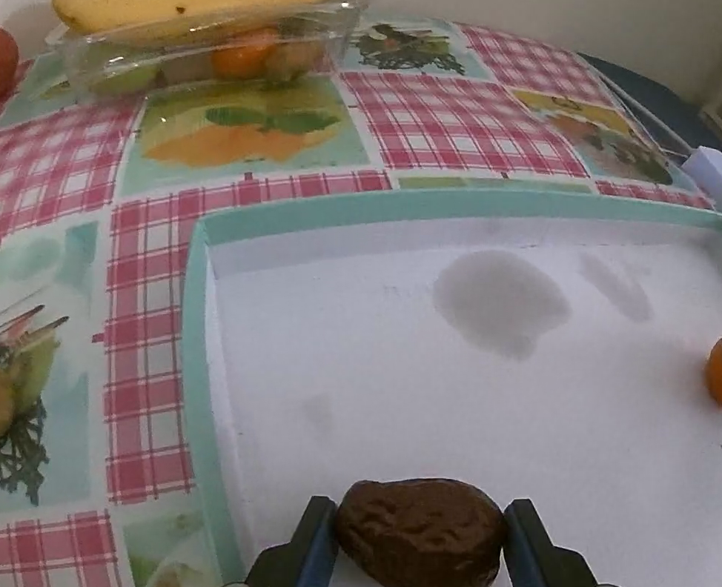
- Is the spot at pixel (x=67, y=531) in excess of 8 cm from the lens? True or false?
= true
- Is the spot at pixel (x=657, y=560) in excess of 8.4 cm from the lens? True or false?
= true
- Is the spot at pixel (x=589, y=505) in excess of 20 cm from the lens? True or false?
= false
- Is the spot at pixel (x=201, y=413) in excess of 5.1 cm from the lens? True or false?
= true
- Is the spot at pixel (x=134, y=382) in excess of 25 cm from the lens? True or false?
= false
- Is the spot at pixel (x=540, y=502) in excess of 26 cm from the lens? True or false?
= false
